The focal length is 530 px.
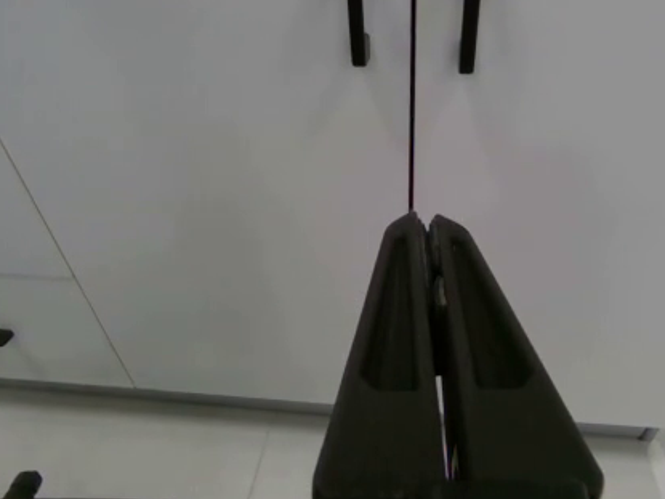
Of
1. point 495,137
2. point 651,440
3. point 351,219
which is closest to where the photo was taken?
point 495,137

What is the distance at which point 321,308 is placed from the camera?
59.5 centimetres

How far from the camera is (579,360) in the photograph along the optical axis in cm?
58.4

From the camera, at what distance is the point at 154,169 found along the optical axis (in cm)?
51.3

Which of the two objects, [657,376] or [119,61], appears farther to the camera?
[657,376]

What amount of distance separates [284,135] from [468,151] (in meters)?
0.16

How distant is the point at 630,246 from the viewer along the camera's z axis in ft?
1.54

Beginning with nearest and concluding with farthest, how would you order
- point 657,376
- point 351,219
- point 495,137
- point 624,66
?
point 624,66, point 495,137, point 351,219, point 657,376

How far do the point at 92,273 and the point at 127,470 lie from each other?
336mm

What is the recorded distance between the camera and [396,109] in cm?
42.6

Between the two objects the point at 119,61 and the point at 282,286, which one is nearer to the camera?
the point at 119,61

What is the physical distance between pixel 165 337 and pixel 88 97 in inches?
12.53

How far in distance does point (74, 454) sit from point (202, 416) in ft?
0.61

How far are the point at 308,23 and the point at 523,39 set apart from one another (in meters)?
0.16

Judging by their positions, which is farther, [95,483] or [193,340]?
[95,483]

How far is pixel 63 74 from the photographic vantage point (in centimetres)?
46.7

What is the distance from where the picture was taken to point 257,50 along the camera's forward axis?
417mm

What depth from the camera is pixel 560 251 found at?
488 millimetres

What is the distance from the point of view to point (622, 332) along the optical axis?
0.54 metres

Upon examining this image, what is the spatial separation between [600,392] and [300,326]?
0.38m

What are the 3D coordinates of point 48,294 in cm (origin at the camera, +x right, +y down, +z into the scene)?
(-33.7, 5.4, 66.6)

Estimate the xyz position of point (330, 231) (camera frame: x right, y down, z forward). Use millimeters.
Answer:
(0, -16, 521)

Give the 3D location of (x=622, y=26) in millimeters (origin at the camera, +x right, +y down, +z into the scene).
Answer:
(208, -160, 353)
